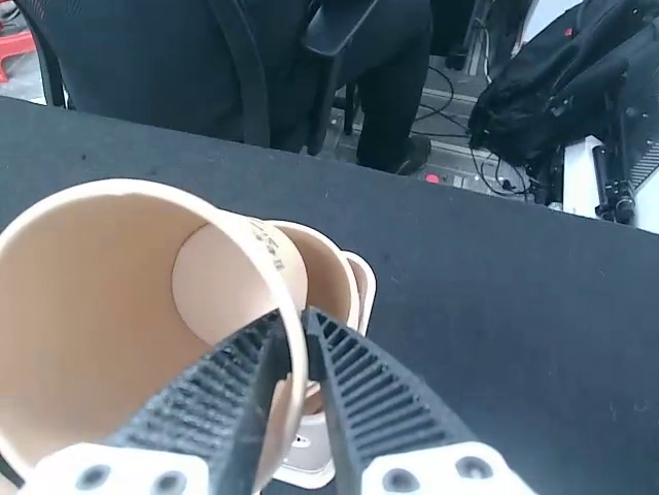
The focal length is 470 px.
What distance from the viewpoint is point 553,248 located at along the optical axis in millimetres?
370

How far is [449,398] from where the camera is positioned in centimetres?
31.7

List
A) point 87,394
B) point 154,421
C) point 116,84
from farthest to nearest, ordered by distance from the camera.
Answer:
point 116,84
point 87,394
point 154,421

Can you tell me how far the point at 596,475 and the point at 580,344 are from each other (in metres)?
0.085

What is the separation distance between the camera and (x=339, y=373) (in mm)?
103

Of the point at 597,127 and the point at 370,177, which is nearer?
the point at 370,177

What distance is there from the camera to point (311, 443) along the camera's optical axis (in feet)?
0.980

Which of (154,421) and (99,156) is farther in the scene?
(99,156)

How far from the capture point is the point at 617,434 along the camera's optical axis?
1.001 ft

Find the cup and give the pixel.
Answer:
(102,308)

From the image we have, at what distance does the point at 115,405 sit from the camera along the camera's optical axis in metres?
0.147

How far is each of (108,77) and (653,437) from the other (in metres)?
0.598

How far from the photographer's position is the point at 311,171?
413 millimetres

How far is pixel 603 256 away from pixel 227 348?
0.355m

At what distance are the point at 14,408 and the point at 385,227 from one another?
0.295m

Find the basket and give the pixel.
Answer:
(363, 277)

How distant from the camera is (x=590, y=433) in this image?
0.306m

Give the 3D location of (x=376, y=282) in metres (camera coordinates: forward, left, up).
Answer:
(0.359, -0.040, -0.031)

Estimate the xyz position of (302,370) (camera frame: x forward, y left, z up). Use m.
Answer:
(0.116, 0.005, -0.032)
